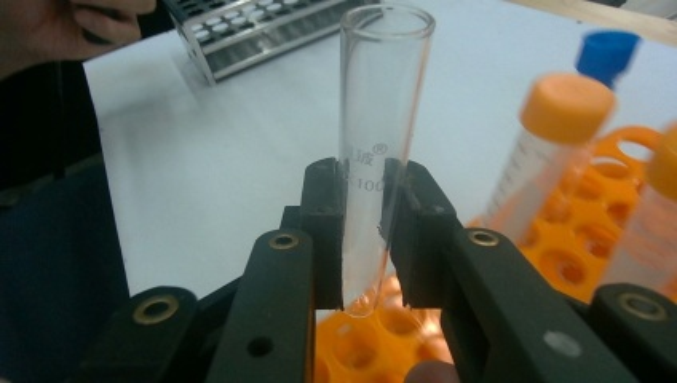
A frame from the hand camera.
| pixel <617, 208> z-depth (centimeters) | 16.2 |
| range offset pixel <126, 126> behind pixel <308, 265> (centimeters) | 29.7 |
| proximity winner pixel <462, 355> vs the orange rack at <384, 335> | pixel <462, 355> |
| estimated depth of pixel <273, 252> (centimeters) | 7.0 |
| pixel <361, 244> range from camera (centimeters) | 9.2 |
